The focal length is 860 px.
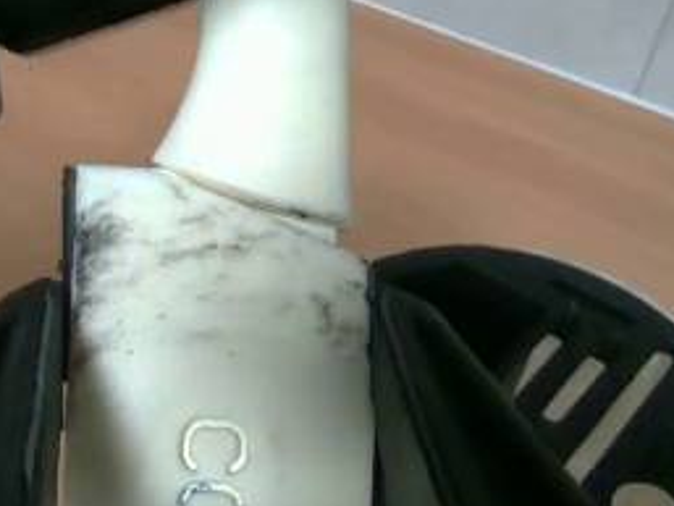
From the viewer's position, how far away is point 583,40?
0.797m

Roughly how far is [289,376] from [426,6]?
0.784m

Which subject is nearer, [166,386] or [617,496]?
[166,386]

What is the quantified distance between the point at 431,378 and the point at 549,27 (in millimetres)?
738

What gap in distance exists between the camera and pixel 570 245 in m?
0.683

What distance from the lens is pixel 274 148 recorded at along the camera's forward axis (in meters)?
0.127

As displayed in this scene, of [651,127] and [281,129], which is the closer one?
[281,129]

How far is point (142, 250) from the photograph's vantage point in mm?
122

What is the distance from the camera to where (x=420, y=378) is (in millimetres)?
115

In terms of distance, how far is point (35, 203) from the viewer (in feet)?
2.198

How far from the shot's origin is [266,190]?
0.126 metres

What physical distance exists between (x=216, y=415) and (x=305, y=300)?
21 millimetres

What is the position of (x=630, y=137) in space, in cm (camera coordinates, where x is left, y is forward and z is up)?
(-23.5, 79.4, 9.3)

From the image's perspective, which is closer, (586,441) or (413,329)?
(413,329)

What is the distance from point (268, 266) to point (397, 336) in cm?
2.1

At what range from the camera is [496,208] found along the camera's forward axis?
710 mm

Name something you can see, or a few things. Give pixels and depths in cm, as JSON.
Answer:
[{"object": "blade", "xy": [221, 452], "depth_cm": 11.9}]

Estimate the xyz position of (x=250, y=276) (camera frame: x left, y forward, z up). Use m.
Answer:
(0.013, 0.125, -0.003)
